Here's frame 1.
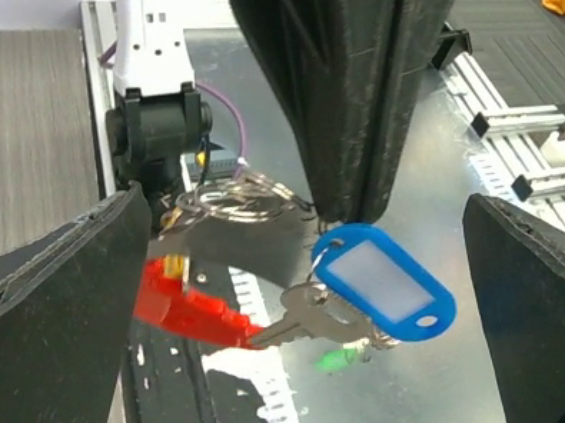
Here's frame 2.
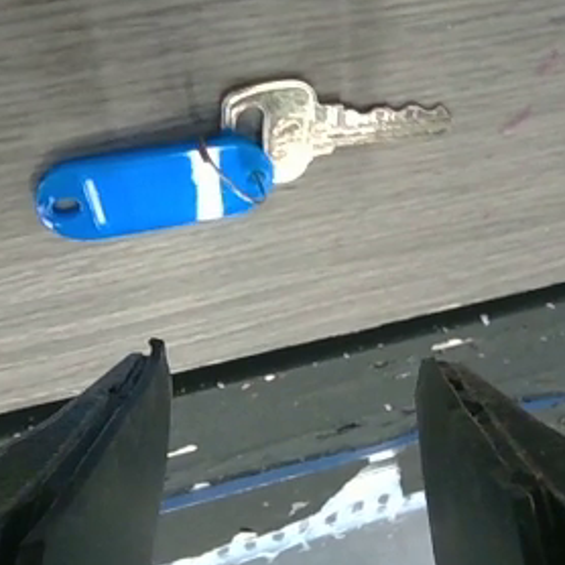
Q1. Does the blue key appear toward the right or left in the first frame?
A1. Right

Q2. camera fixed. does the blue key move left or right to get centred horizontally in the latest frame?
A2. Right

